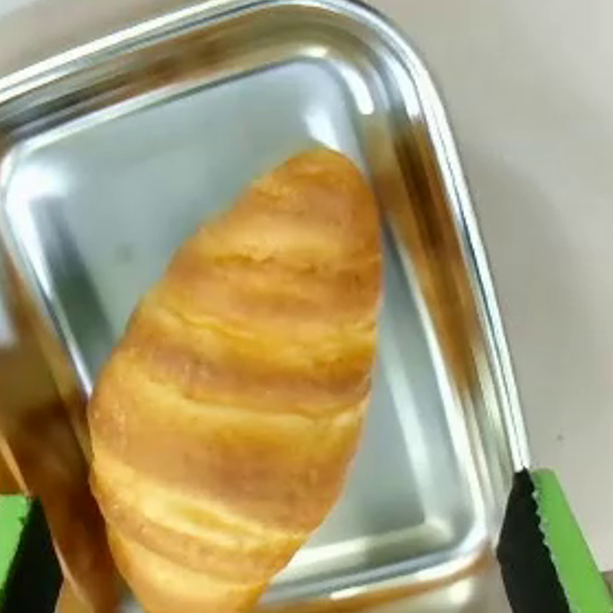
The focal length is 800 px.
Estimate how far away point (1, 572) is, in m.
0.116
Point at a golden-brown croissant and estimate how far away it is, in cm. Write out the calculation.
Location: (240, 379)
Opposite edges: (128, 325), (358, 451)
Size in pixels = √((358 - 128)² + (451 - 325)²) = 262 px
Physical size ≈ 6.2 cm
Distance from the camera = focal length · physical size / size in pixels = 800 · 6.2 / 262 = 18.9 cm
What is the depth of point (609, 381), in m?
0.207
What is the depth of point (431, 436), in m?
0.215
